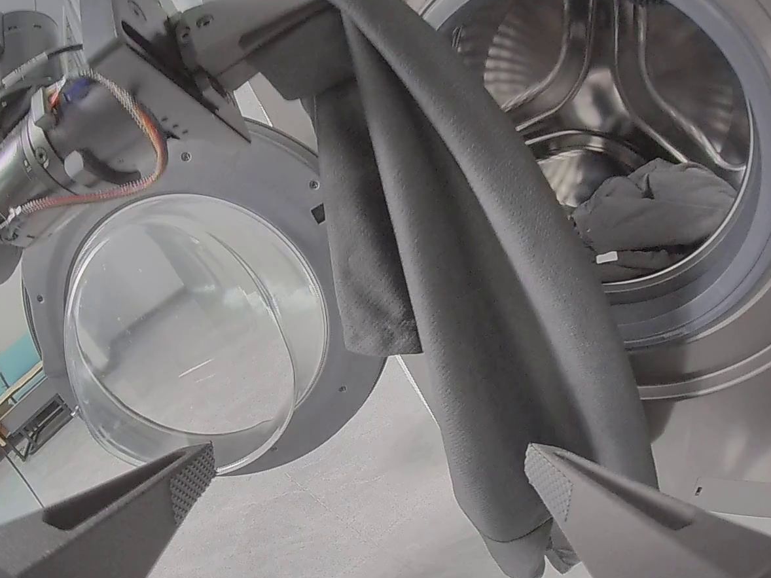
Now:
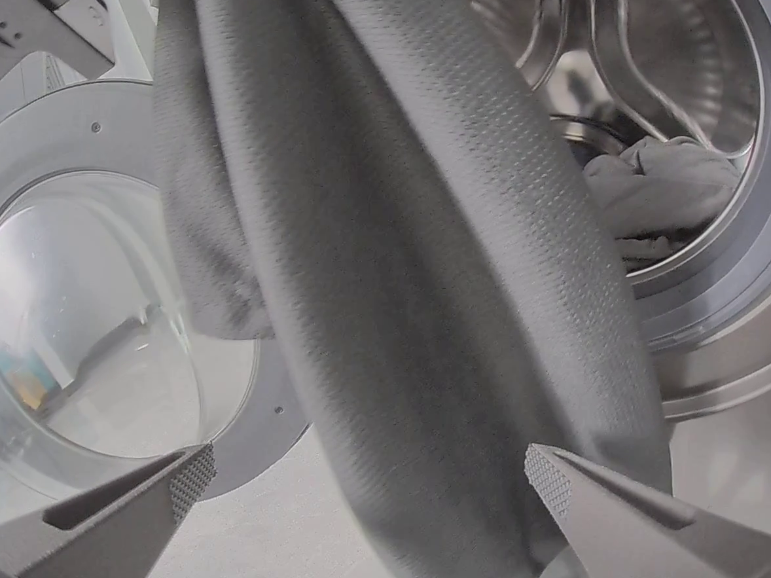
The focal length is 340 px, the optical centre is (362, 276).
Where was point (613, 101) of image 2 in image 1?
[631, 117]
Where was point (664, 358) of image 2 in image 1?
[657, 350]
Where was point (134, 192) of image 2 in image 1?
[222, 212]
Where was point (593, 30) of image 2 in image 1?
[615, 52]
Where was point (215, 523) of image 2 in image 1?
[265, 493]
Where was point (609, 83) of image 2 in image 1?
[627, 101]
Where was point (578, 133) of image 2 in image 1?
[599, 145]
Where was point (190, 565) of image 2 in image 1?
[243, 531]
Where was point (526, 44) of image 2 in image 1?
[555, 62]
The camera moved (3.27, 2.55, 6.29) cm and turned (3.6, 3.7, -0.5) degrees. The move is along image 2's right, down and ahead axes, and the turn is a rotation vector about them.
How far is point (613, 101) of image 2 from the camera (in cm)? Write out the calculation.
Same point in image 1: (631, 117)
Lens distortion: too large to triangulate
Depth by eye ~ 32.0 cm
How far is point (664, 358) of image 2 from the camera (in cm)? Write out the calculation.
Same point in image 1: (657, 350)
Lens distortion: too large to triangulate
Depth by eye ~ 17.6 cm
